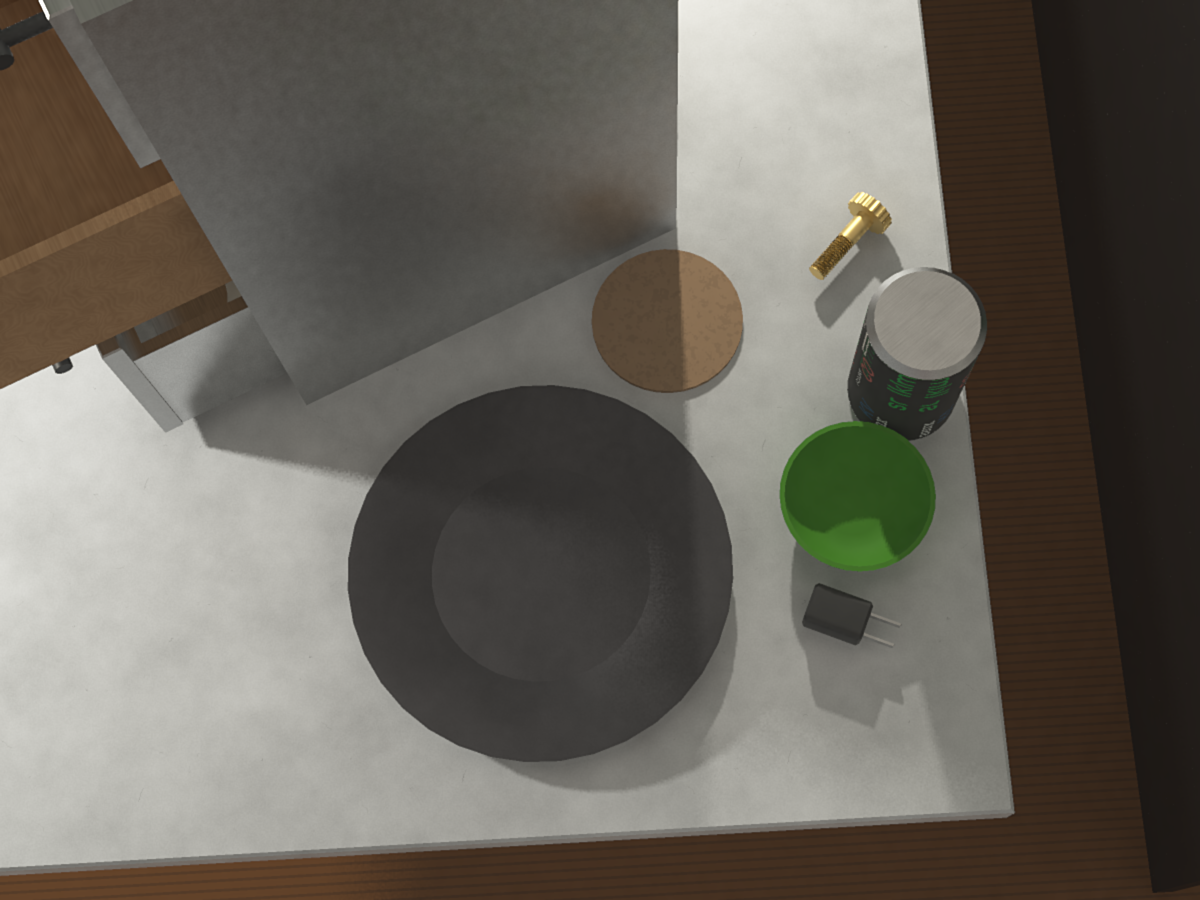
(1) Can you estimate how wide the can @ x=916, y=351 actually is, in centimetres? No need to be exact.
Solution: 6 cm
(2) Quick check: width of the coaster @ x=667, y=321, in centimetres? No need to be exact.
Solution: 9 cm
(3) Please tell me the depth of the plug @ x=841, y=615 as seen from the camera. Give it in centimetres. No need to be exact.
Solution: 108 cm
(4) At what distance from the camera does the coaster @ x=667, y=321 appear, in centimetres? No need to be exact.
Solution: 116 cm
